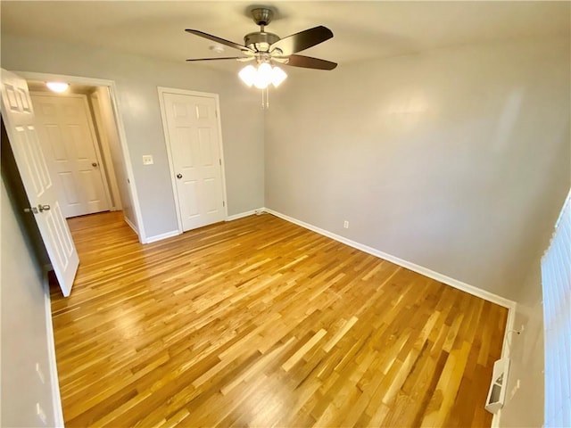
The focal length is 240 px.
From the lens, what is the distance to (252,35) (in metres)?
1.66

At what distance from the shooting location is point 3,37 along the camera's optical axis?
83.3 inches

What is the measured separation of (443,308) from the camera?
2.34 m

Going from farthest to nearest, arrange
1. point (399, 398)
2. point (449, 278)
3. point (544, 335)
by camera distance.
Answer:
point (449, 278), point (399, 398), point (544, 335)

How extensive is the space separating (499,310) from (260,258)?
8.37ft

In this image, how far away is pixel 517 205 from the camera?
2.17m

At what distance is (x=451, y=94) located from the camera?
7.62ft

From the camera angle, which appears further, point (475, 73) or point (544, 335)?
point (475, 73)

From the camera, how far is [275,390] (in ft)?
5.19

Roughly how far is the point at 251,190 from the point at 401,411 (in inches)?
146

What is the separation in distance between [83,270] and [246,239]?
6.44 feet

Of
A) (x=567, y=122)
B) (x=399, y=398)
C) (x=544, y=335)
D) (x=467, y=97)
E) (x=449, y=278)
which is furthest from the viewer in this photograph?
(x=449, y=278)

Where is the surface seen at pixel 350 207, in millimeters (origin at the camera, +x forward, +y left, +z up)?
(3428, -921, 95)

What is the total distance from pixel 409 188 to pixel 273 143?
2370 millimetres

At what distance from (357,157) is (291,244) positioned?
4.97 feet

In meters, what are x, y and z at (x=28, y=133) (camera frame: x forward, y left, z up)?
(2.20, 2.35, 0.74)

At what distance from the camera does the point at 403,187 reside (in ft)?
9.31

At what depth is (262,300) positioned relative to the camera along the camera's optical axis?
239 cm

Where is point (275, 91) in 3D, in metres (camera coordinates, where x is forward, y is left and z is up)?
(3.88, 0.17, 1.98)

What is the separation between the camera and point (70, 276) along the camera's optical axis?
8.13ft

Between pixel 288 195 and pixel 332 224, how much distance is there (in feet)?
3.27

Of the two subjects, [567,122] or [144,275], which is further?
[144,275]

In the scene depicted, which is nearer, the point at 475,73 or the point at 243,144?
the point at 475,73
